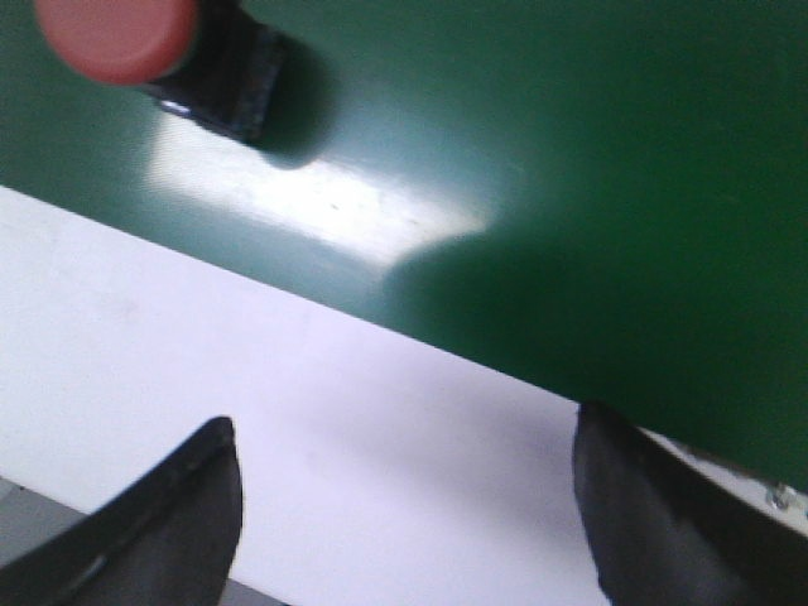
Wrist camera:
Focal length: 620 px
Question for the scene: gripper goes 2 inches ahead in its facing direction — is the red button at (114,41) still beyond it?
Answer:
no
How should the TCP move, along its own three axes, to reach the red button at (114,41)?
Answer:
Move 5.2 centimetres to the left, 7.3 centimetres up and 1.7 centimetres forward.
